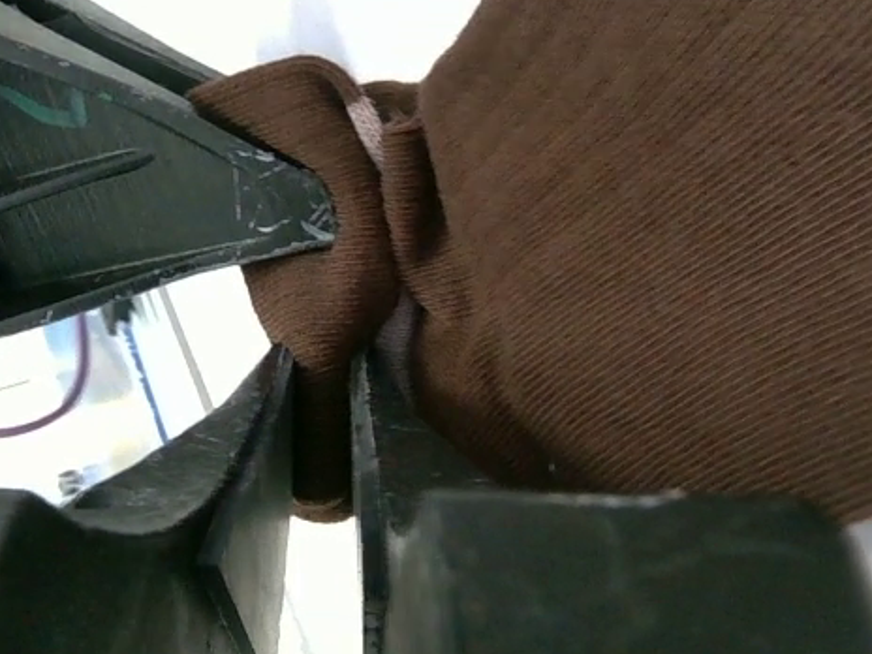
How distant is the dark brown fabric sock from the gripper fingertips? Answer in cm. Digits only.
Answer:
7.8
